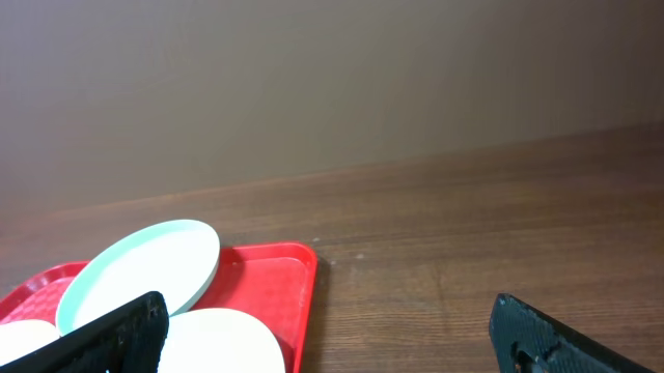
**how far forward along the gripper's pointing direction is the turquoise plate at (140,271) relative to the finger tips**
About 0.268 m.

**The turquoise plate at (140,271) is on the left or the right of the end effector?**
It's left for the turquoise plate at (140,271).

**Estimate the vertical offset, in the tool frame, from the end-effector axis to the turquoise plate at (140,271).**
Shift 0.206 m down.

